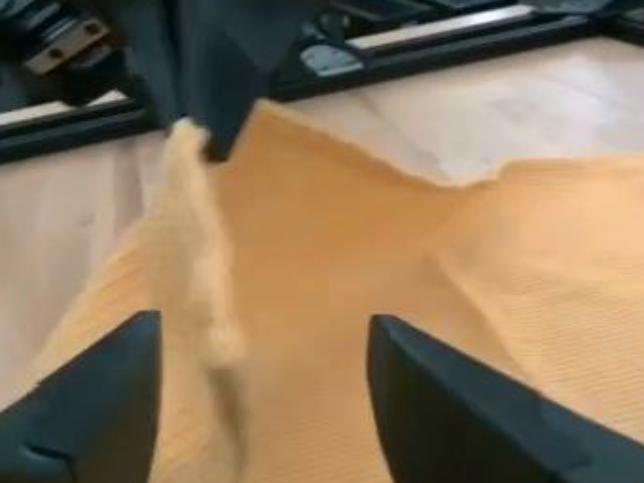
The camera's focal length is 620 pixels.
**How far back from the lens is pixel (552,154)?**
~51.1 cm

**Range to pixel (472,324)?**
~35.0 cm

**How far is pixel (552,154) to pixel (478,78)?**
~19.1 cm

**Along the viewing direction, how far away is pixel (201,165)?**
~16.0 cm

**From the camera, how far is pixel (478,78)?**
~67.1 cm

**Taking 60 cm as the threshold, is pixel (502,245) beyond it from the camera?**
no

